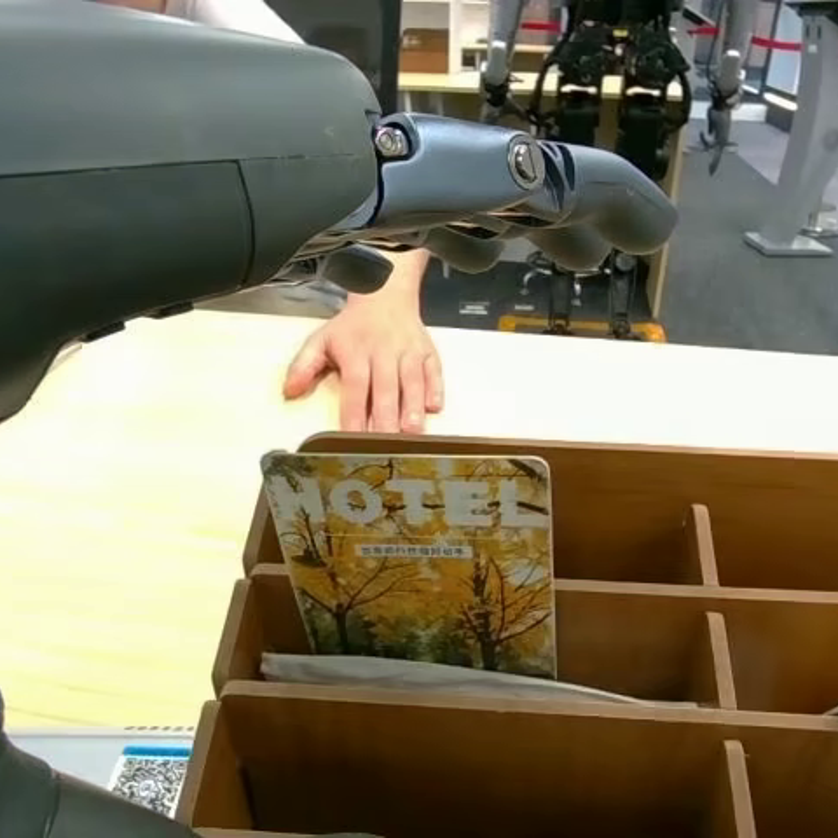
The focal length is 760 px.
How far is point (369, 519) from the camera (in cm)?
13.3
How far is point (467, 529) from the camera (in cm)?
13.2
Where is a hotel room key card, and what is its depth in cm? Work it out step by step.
Position in the image: (419, 559)
Edges: (283, 552), (552, 567)
Size in pixels = sqrt((552 - 283)^2 + (567 - 552)^2) = 269 px
Actual size: about 4.9 cm
Depth = focal length * actual size / size in pixels = 760 * 4.9 / 269 = 13.8 cm
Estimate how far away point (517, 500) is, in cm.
12.7
